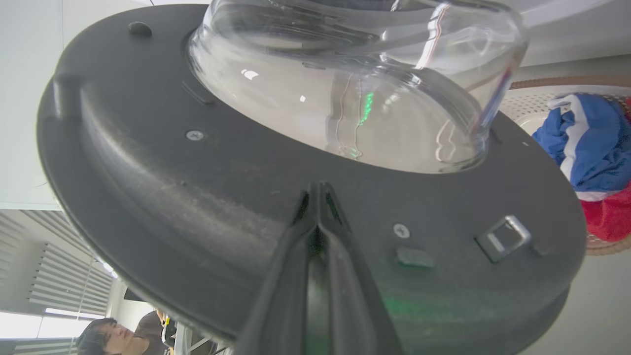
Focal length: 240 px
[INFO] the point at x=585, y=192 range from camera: 13.1 inches
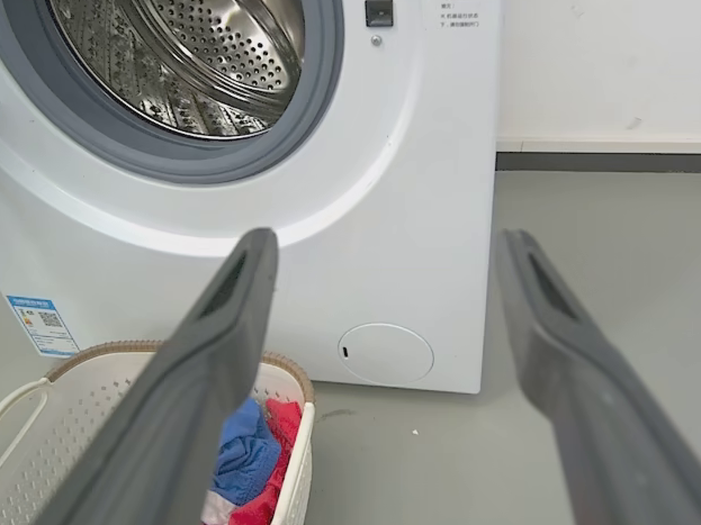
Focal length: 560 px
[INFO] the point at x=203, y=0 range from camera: 32.4 inches
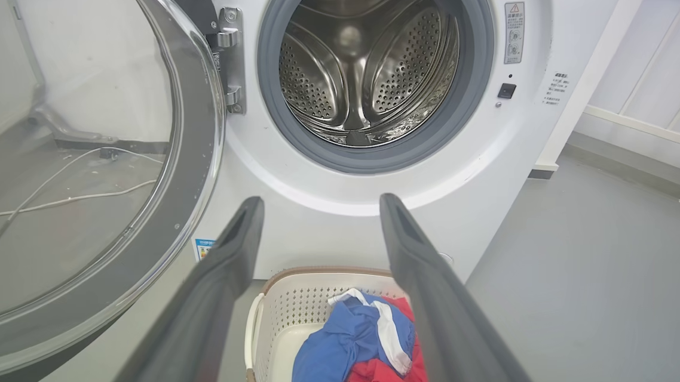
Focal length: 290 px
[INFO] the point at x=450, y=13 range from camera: 15.9 inches
